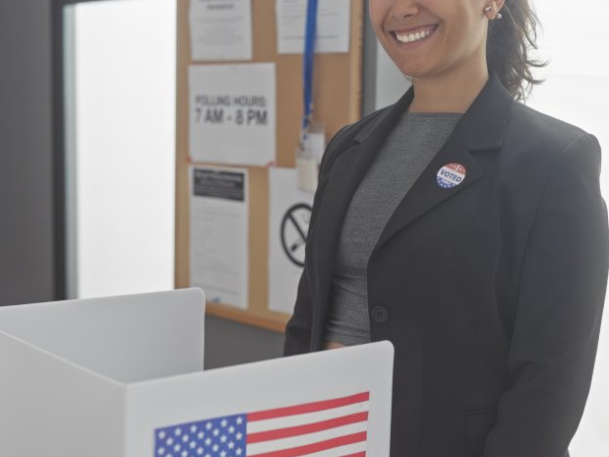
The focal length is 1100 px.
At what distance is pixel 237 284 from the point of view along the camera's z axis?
312cm

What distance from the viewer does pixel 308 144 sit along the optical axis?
8.99 ft

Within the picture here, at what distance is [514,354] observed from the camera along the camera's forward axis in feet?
4.28

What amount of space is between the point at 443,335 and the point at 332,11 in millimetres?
1474

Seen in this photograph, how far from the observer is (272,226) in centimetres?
298

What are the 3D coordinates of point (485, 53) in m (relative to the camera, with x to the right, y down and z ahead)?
(0.25, -0.25, 1.54)

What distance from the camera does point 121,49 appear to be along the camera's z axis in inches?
144

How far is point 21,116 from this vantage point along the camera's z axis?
13.1 feet

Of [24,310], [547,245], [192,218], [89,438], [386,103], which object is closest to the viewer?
[89,438]

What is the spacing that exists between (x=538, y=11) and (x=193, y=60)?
1215mm

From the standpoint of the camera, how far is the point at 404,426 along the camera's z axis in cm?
142

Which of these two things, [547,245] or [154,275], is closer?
[547,245]

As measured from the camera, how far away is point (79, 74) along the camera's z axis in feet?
12.5

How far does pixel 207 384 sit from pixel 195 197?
2431 mm

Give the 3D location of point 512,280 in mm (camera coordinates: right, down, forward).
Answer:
(254, 63, 1344)

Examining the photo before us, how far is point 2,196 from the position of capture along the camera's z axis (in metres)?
4.13

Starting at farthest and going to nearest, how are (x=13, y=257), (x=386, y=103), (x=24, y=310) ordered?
(x=13, y=257)
(x=386, y=103)
(x=24, y=310)

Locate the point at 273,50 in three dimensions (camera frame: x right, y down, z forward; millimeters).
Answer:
(-84, -473, 2932)

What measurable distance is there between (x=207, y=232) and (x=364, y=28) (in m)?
0.87

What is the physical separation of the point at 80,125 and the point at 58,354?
2.83m

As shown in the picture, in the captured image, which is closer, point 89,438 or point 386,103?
point 89,438

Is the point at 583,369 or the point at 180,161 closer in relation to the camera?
the point at 583,369

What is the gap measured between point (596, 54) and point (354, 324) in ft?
3.26
